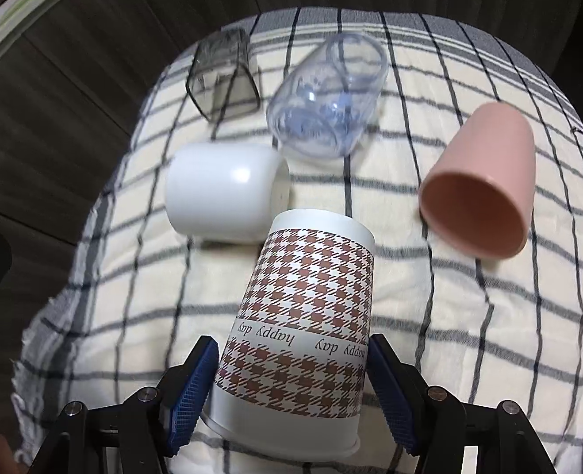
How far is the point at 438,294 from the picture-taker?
0.16 metres

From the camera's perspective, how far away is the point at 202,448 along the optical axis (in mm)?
149

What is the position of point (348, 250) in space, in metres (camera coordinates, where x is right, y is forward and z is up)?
(0.022, 0.104, -0.005)

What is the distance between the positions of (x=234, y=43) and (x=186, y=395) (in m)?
0.28

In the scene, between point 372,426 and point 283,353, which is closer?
point 283,353

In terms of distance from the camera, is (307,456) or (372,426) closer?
(307,456)

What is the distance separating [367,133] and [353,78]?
0.05m

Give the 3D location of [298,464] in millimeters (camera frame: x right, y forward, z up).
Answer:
(5, 135, -150)

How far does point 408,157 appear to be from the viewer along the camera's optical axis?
0.20 m

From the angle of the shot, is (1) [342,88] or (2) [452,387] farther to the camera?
(1) [342,88]

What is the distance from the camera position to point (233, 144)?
161mm

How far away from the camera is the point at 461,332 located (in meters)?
0.15

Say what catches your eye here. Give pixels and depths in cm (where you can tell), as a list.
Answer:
- pink cup (482, 183)
- white cup (221, 191): 14.8 cm
- houndstooth paper cup (301, 320): 8.7 cm
- dark square cup (225, 74): 28.3 cm
- clear cup (331, 98)
- checked cloth (486, 342): 14.1 cm

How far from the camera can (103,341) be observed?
197 mm

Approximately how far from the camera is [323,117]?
168 millimetres

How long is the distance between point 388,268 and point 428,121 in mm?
145

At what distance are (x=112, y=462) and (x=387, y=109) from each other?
0.41 m

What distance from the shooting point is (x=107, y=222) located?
0.24 m
